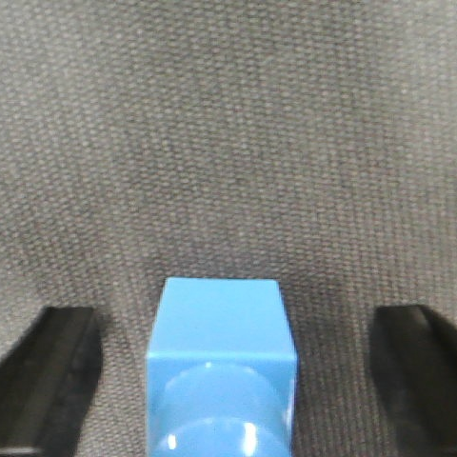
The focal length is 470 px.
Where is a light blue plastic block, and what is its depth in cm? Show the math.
Position in the image: (221, 356)
Edge pixels: (147, 367), (296, 367)
Apparent size = 296 - 147 = 149 px
Physical size ≈ 3.1 cm
Depth = focal length * physical size / apparent size = 470 * 3.1 / 149 = 9.8 cm
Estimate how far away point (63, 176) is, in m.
0.12
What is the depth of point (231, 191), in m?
0.12
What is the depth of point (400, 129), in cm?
11.9
